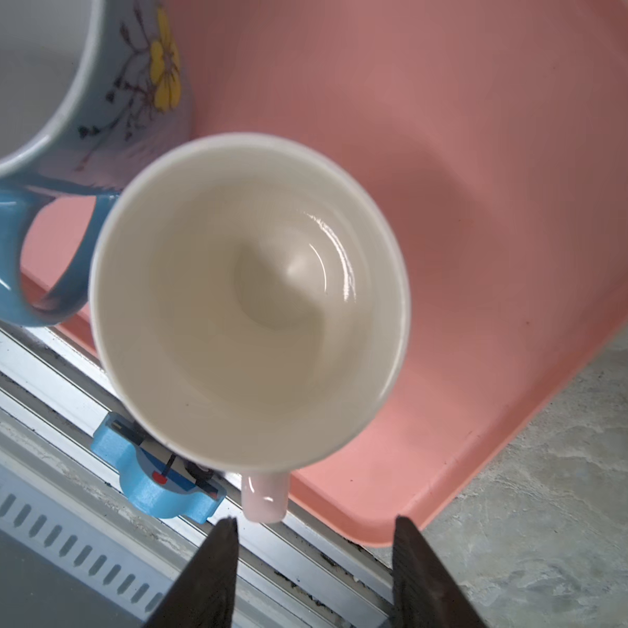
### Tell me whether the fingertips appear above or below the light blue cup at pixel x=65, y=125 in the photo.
below

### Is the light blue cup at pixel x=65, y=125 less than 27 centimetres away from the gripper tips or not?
yes

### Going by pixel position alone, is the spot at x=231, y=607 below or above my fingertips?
below

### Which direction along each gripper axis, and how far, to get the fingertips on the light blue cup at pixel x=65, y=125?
left 5.6 centimetres / up 9.1 centimetres / forward 2.8 centimetres

